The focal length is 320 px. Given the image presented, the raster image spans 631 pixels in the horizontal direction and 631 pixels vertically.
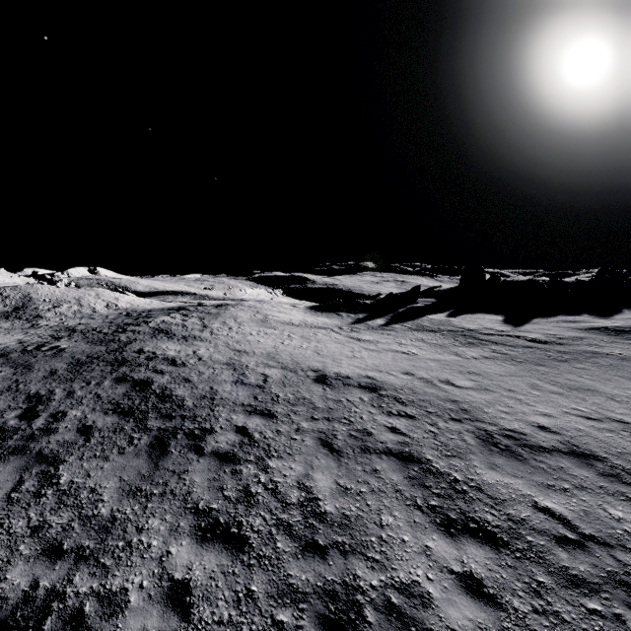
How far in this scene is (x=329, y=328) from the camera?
2327 cm

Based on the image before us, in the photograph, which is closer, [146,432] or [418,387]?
[146,432]

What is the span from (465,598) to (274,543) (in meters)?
2.85

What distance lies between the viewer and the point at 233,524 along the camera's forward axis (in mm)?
5520

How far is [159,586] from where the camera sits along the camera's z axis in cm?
450

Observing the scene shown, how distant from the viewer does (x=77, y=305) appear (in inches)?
1246

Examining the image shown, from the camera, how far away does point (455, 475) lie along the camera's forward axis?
6.72 m

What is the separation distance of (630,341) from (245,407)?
2239cm

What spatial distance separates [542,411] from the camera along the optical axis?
31.9 ft

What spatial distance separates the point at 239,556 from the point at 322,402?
17.9 ft

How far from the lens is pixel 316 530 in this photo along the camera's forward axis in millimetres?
5371

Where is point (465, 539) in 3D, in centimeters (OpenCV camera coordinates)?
(247, 369, 519)

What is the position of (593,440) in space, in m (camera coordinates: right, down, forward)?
(7.07, 3.18, 8.04)

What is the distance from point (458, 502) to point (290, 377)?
743cm

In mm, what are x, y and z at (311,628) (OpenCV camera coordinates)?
(-56, 3959, 3990)

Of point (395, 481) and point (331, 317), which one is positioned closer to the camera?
point (395, 481)

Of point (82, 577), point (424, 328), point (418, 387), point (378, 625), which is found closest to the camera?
point (378, 625)

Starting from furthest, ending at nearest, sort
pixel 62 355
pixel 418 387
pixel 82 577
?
pixel 62 355
pixel 418 387
pixel 82 577

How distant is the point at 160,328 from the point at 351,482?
16536mm

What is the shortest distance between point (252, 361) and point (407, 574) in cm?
1053

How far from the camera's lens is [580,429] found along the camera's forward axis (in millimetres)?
8594

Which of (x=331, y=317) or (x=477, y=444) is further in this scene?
(x=331, y=317)

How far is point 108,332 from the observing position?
1869 centimetres
